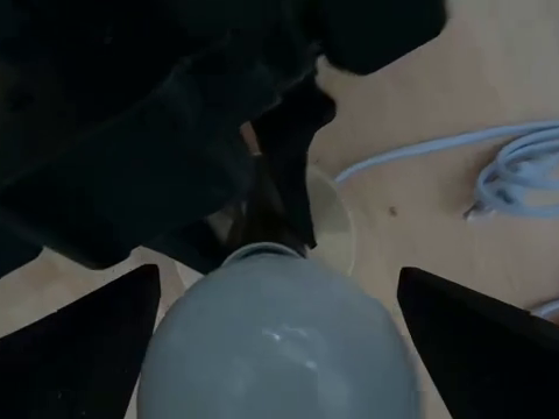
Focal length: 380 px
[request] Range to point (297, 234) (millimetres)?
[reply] approximately 169 millimetres
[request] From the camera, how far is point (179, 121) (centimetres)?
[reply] approximately 6.4 centimetres
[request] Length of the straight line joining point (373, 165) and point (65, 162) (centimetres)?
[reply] approximately 17.3 centimetres
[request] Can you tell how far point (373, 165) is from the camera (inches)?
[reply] approximately 8.3 inches
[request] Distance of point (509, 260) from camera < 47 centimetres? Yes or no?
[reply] yes
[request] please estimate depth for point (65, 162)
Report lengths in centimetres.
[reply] approximately 6.2 centimetres
